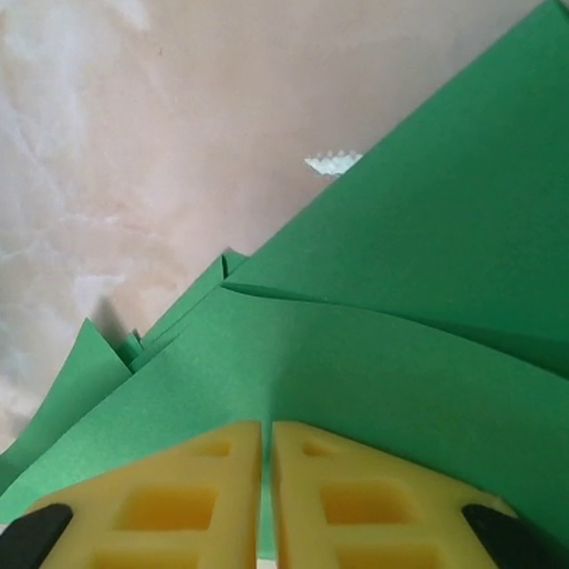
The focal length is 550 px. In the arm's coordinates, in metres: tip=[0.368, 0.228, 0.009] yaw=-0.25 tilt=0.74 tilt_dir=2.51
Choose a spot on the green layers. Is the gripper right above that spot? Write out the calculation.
Green layers: at (492, 316)
Spot straight below the gripper: (278, 441)
Gap right in the picture ~ 0.034 m
Gap up in the picture ~ 0.030 m
Picture right, in the arm's axes = (cos(yaw), sin(yaw)) = (cos(-0.25), sin(-0.25)) = (0.969, -0.247)
Picture up, in the arm's axes = (-sin(yaw), cos(yaw)) = (0.247, 0.969)
Move = gap right * picture right + gap up * picture up = 0.034 * (0.969, -0.247) + 0.030 * (0.247, 0.969) = (0.040, 0.021) m
New position = tip + move = (0.368, 0.228) + (0.040, 0.021) = (0.408, 0.249) m
Distance to move = sqrt(0.040**2 + 0.021**2) = 0.045 m
Lined up (within 0.02 m)? 0.045 >= 0.02, so no
